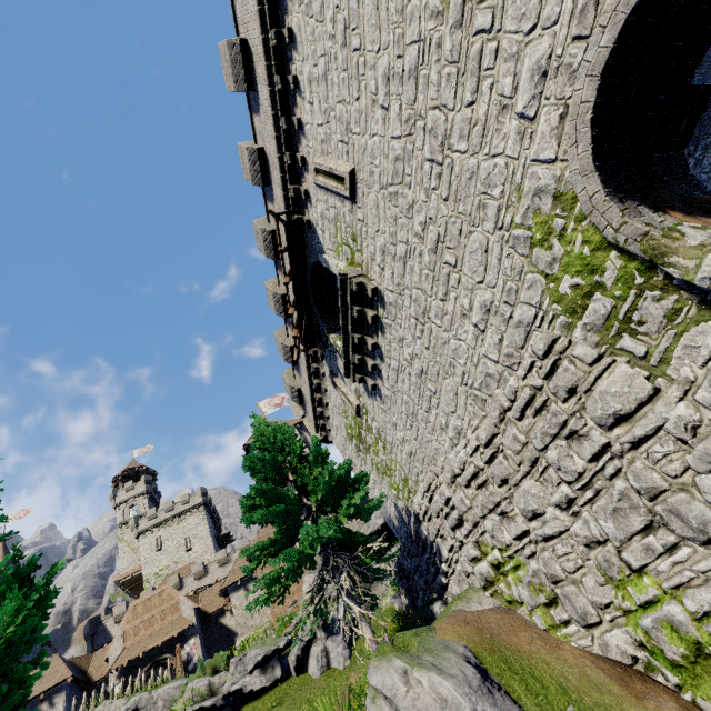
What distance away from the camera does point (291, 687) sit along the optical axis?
1576cm

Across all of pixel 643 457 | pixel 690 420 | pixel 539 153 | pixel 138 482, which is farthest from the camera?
pixel 138 482

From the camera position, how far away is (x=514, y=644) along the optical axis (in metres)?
5.37

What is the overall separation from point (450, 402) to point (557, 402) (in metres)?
3.15

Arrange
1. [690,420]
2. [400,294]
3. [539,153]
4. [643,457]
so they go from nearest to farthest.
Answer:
1. [690,420]
2. [643,457]
3. [539,153]
4. [400,294]

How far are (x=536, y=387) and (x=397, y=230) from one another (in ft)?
15.4

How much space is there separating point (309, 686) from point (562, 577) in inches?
593

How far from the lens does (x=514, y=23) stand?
4699 mm

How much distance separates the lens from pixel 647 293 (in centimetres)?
438

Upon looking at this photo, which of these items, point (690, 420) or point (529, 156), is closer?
point (690, 420)

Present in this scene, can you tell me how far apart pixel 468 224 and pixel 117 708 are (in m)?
30.2

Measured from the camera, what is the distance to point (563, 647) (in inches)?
201

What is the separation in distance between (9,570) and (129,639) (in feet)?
121

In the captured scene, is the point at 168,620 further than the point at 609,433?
Yes

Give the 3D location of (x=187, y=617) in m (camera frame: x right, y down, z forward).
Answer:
(-14.09, 21.91, 29.77)

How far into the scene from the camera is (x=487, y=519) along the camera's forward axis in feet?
25.7

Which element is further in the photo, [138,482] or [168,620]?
[138,482]

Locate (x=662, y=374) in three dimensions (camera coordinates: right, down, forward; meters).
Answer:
(3.91, 0.25, 4.52)

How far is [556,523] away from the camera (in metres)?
6.14

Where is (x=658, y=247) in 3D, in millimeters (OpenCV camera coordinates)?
(3423, -1225, 4020)

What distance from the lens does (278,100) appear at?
10945mm

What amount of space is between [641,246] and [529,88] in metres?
2.61

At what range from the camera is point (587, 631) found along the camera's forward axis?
5820 millimetres
